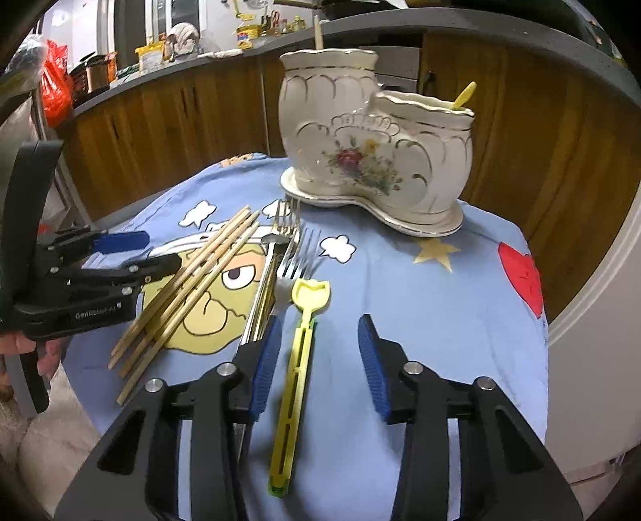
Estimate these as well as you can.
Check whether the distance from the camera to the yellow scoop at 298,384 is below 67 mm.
no
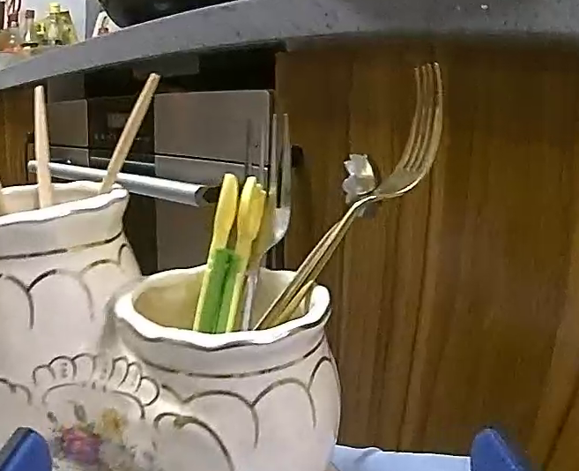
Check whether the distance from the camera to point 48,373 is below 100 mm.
no
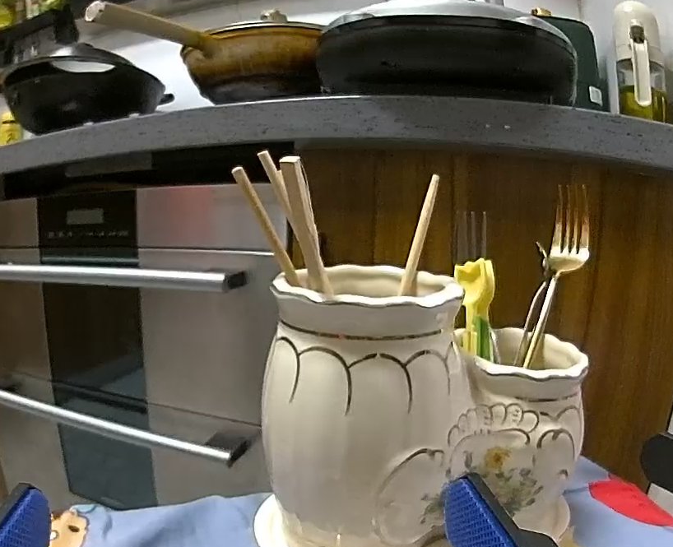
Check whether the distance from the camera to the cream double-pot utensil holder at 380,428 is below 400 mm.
yes
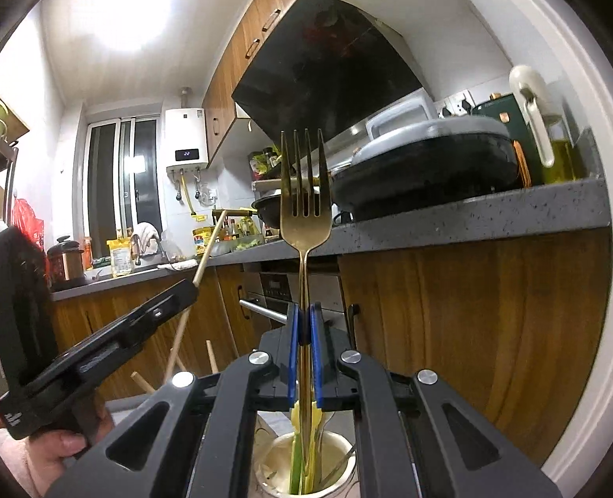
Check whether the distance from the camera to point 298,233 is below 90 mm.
no
